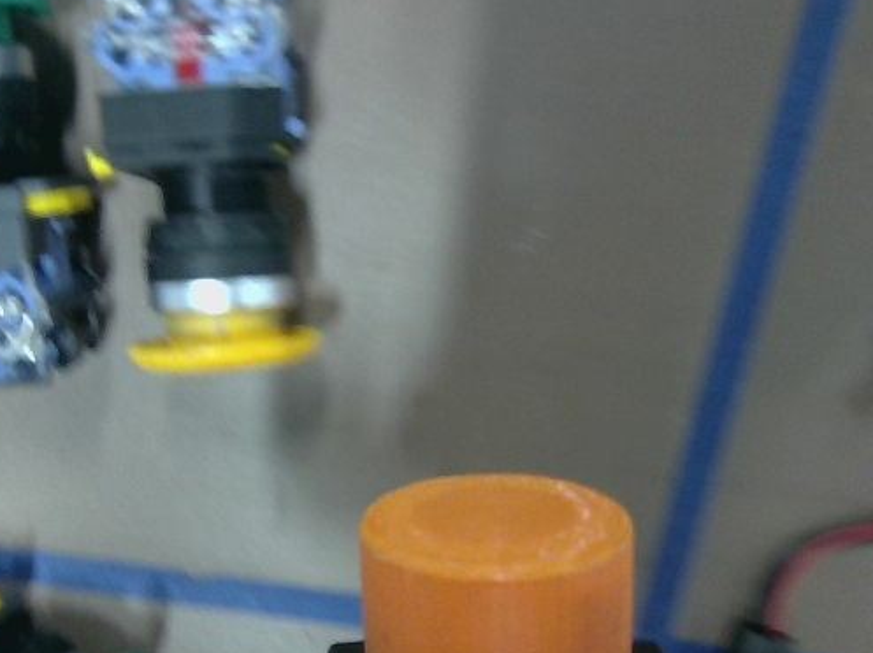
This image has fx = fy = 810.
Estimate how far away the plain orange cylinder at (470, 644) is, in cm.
11.9
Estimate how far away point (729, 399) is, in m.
0.201
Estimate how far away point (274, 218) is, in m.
0.165
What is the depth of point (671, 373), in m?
0.199
